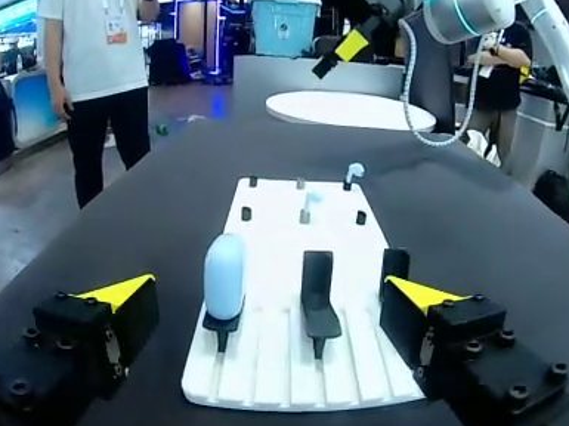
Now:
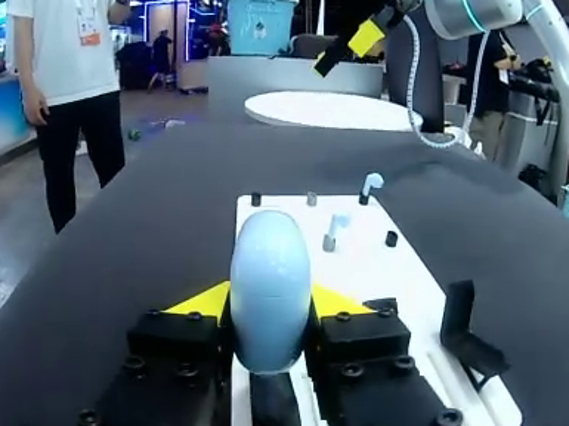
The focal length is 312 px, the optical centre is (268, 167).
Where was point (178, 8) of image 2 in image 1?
[208, 5]
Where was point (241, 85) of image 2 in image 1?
[264, 83]
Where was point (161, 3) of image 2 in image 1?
[192, 0]
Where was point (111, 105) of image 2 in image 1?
[139, 101]
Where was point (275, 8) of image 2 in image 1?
[298, 9]
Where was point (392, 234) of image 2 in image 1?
[361, 214]
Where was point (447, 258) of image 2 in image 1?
[411, 239]
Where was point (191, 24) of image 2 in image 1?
[221, 21]
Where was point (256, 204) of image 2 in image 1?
[252, 186]
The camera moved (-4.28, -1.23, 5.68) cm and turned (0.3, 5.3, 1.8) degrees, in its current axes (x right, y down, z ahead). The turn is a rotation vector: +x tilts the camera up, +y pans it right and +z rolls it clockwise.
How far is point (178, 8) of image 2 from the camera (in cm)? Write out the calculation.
Same point in image 1: (208, 5)
Lens distortion: too large to triangulate
Estimated depth ≈ 493.7 cm
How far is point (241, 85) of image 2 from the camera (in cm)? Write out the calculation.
Same point in image 1: (264, 83)
Lens distortion: small
Without the rotation = (264, 83) rotated by (-0.3, -5.3, -1.8) degrees = (232, 85)
Parallax in x = 232 − 241 = -9 px, too small to triangulate
Estimated depth ≈ 138.7 cm
